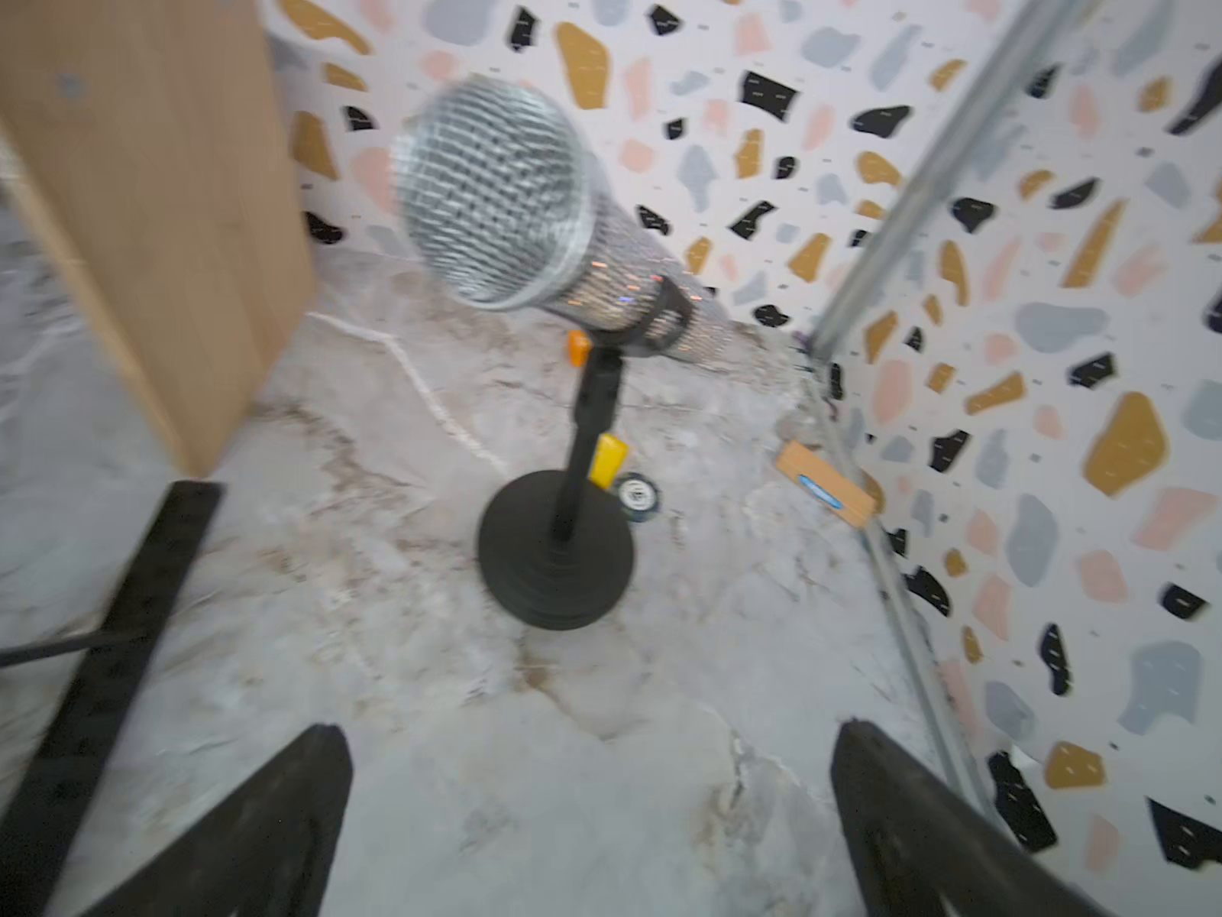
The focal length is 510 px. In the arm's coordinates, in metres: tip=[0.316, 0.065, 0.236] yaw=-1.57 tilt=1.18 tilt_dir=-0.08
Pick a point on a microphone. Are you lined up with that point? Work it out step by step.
Microphone: pixel (499, 196)
Spot straight below the gripper: (512, 865)
Offset right in the picture ≈ -0.033 m
Offset up in the picture ≈ 0.097 m
Picture right, in the arm's axes = (cos(yaw), sin(yaw)) = (cos(-1.57), sin(-1.57)) = (0.001, -1.000)
Picture up, in the arm's axes = (-sin(yaw), cos(yaw)) = (1.000, 0.001)
Move = offset right × picture right + offset up × picture up = -0.033 × (0.001, -1.000) + 0.097 × (1.000, 0.001) = (0.097, 0.033) m
Target = tip + move = (0.316, 0.065) + (0.097, 0.033) = (0.413, 0.098) m
Length of the move = √(0.097² + 0.033²) = 0.102 m
Lined up (within 0.02 m)? 0.102 ≥ 0.02, so no
